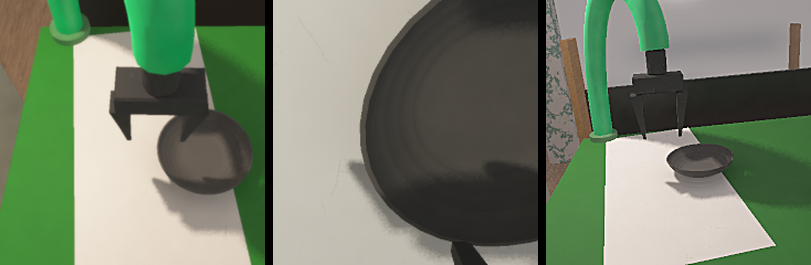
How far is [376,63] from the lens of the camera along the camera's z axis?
204 mm

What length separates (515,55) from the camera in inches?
8.21

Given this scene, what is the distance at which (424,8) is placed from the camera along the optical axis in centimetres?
15.8

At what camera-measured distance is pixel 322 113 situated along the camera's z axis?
0.701 ft

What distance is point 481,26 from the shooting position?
19.6cm

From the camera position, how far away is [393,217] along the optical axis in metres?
0.260

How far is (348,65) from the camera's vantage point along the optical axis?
0.202 metres
